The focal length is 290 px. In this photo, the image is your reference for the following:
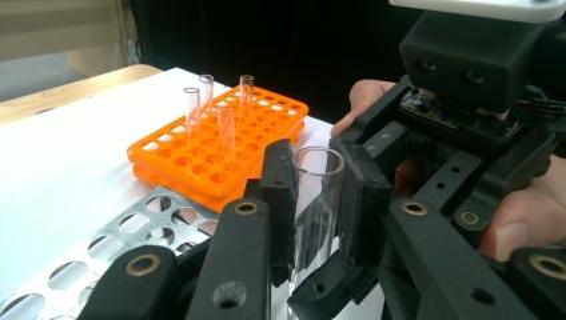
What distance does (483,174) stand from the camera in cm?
10.4

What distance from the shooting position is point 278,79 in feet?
3.893

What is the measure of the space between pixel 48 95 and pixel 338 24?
83.3 cm

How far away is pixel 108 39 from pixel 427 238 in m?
1.992

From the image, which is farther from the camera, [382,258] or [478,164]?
[478,164]

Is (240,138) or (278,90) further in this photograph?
(278,90)

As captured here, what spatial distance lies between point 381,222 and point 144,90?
0.529 metres

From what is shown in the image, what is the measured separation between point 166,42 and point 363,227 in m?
1.514

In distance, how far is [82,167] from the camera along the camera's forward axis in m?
0.336

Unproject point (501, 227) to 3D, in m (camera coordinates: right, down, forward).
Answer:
(0.077, 0.024, 0.101)

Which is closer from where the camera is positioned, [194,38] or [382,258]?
[382,258]

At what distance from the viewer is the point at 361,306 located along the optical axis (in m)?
0.255

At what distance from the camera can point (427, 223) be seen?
0.067 m

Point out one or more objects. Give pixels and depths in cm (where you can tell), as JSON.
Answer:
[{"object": "perforated metal rack", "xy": [134, 226], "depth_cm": 20.2}, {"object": "clear glass test tube", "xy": [319, 206]}]

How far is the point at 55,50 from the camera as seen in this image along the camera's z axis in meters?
1.461

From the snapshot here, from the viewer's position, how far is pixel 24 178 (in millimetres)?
311

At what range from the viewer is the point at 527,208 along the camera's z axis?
0.347 ft

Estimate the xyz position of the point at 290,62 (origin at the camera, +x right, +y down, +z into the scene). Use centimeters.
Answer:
(2.9, -38.2, 112.6)
